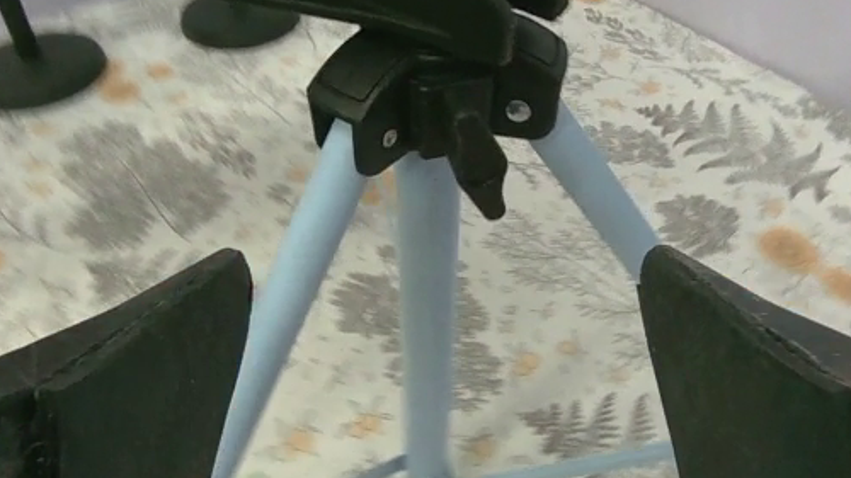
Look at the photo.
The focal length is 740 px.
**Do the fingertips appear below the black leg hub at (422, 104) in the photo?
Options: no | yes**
yes

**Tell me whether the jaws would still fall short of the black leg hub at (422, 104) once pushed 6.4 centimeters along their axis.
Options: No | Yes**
No

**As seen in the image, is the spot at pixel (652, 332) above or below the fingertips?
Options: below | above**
below

